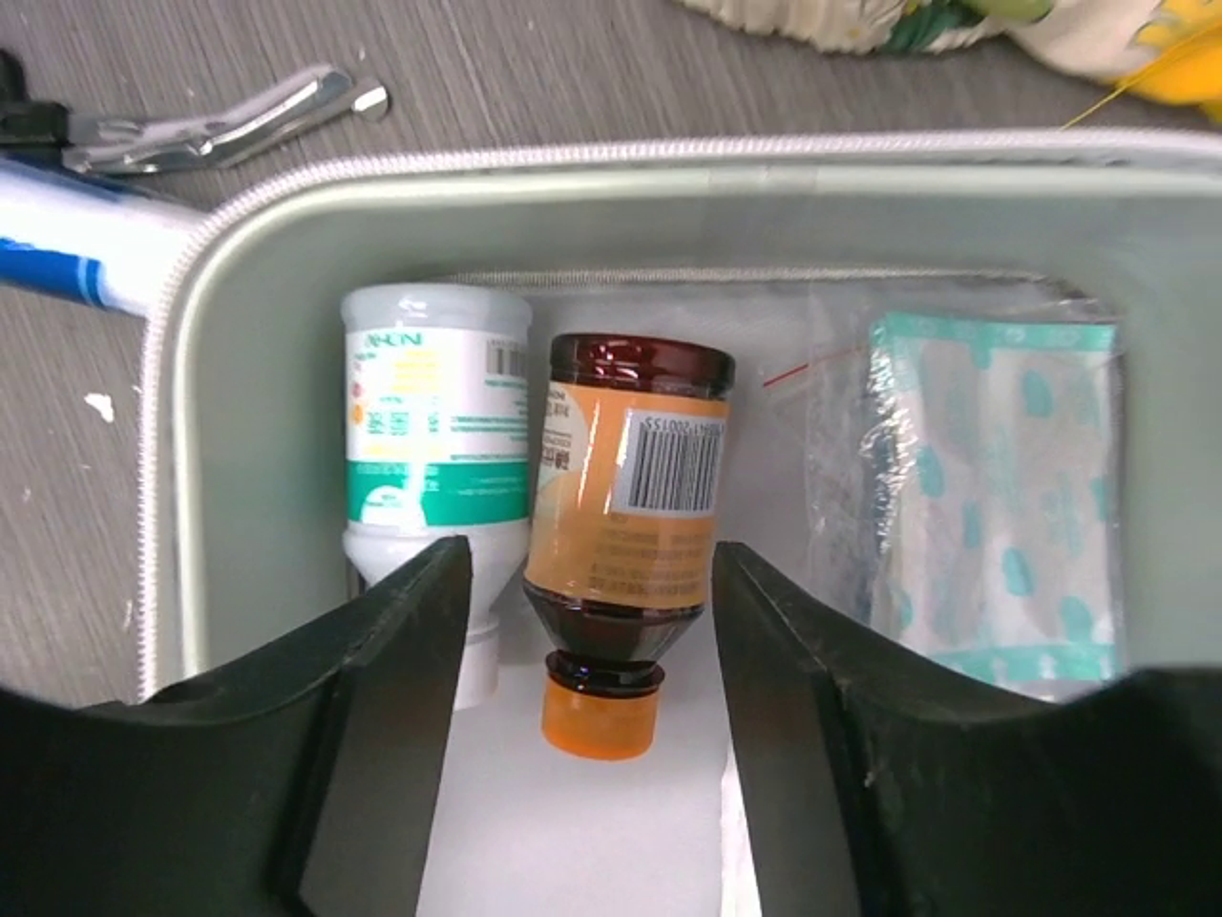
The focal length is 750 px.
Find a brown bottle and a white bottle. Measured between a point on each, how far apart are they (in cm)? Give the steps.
Brown bottle: pixel (634, 428), depth: about 16.4 cm
White bottle: pixel (440, 469), depth: about 16.6 cm
Offset across the image: about 4.4 cm
Depth offset = 16.6 - 16.4 = 0.2 cm
Distance = sqrt(offset across the image^2 + depth offset^2) = sqrt(4.4^2 + 0.2^2) = 4.4 cm
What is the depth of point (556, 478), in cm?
17.1
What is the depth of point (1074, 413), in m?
0.183
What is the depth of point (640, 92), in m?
0.210
